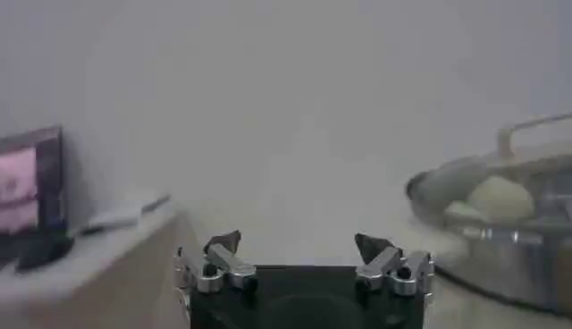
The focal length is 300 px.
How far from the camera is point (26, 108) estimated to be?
72.7cm

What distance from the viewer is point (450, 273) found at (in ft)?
0.93

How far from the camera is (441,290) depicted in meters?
0.30

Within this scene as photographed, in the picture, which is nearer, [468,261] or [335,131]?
[468,261]

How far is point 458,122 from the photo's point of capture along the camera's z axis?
2.043ft

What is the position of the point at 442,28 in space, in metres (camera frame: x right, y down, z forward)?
(0.319, -0.275, 0.588)

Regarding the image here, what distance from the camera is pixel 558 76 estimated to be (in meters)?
0.56

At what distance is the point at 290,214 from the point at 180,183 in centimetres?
27.2

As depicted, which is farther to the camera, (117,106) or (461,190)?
(117,106)

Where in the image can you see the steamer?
(500, 234)

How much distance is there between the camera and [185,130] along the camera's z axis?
69.3cm

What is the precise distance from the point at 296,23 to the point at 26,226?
2.516ft

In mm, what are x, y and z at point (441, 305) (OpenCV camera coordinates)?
(152, 135, 281)

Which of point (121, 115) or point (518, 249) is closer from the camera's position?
point (518, 249)

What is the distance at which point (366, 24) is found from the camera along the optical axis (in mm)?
616

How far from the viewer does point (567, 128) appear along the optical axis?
57.5 cm

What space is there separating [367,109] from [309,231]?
1.002 feet

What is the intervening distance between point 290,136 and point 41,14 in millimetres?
661
